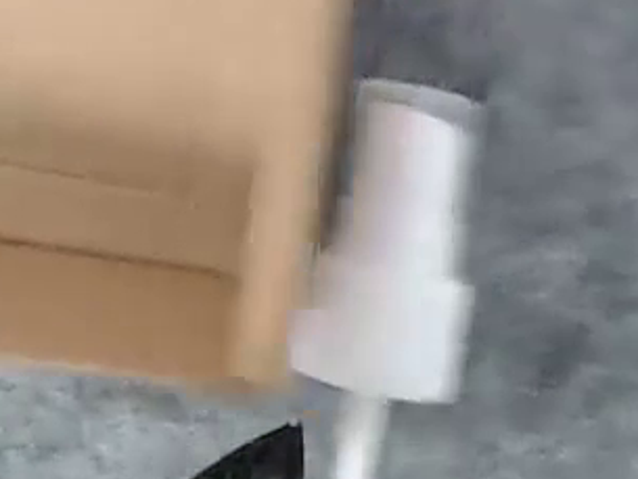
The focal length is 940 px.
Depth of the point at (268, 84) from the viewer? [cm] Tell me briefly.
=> 14.2 centimetres from the camera.
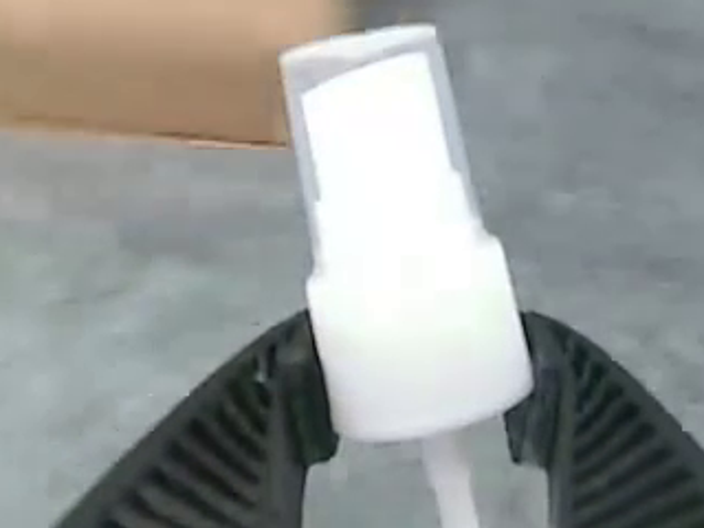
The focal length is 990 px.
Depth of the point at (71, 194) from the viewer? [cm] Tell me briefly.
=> 22.4 centimetres from the camera.
